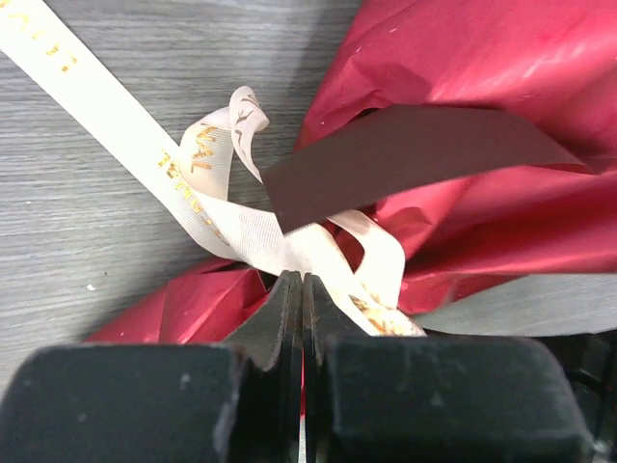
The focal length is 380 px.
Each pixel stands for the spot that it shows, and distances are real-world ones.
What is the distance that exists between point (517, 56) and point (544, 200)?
7.4 cm

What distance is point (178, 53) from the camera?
16.5 cm

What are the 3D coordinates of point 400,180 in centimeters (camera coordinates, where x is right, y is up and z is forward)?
(2.6, 1.5, 10.8)

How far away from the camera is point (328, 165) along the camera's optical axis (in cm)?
12.2

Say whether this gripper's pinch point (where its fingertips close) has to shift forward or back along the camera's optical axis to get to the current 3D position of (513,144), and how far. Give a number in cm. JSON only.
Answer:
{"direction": "back", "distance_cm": 2.9}

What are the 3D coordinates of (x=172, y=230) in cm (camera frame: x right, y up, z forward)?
(-7.2, 0.2, 19.7)

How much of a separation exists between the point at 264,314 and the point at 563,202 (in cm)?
15.4

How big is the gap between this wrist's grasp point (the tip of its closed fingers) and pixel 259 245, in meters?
0.023

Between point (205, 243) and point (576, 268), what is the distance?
0.180m

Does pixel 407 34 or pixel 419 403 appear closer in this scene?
pixel 419 403

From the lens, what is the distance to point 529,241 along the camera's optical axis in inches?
6.64

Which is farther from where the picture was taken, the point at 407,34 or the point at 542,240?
the point at 542,240

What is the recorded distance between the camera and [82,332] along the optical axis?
0.208 meters

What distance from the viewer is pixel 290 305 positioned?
105 mm

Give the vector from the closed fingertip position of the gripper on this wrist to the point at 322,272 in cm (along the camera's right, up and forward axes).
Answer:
(0.9, 0.2, 0.9)

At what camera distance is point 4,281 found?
185 mm

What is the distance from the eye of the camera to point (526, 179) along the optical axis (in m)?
0.172

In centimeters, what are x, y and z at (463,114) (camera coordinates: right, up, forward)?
(5.4, 4.2, 13.3)

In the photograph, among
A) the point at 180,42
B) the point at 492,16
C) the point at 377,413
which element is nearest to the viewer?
the point at 377,413

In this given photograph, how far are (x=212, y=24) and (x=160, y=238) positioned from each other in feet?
0.348

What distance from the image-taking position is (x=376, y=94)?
0.147 m

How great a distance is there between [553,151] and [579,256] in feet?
0.224

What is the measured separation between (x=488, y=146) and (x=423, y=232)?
0.174 ft

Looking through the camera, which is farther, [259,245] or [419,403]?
[259,245]

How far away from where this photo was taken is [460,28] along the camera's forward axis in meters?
0.132

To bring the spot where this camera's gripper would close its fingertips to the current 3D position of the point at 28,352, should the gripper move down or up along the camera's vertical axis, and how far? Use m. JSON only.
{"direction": "down", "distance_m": 0.047}

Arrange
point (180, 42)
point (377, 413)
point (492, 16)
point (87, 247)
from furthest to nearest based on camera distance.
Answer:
point (87, 247) > point (180, 42) > point (492, 16) > point (377, 413)
